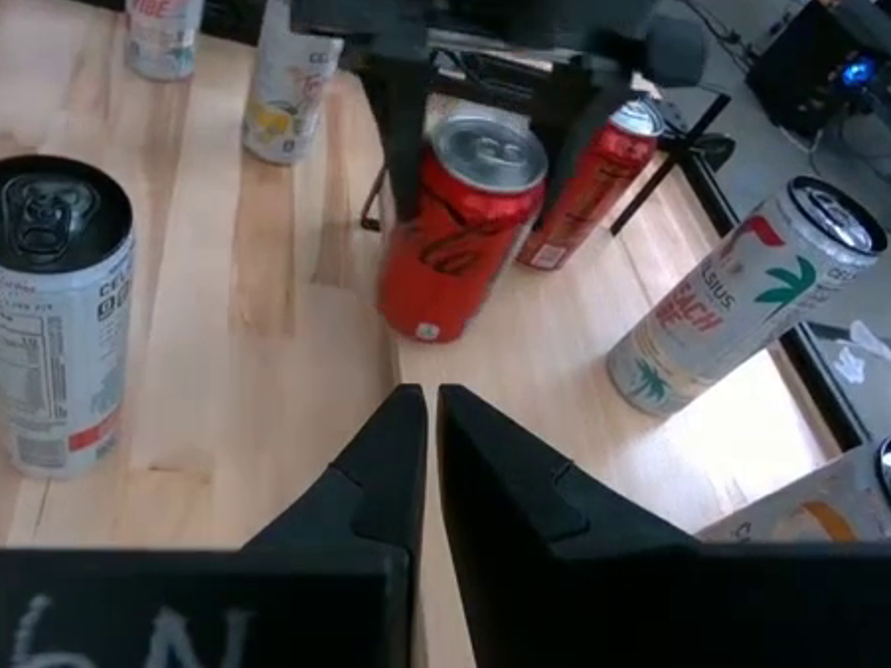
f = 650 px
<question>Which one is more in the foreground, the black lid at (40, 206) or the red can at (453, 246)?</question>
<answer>black lid</answer>
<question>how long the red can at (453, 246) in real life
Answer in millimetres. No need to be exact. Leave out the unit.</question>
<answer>116</answer>
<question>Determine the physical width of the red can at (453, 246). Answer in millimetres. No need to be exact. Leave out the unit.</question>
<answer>49</answer>
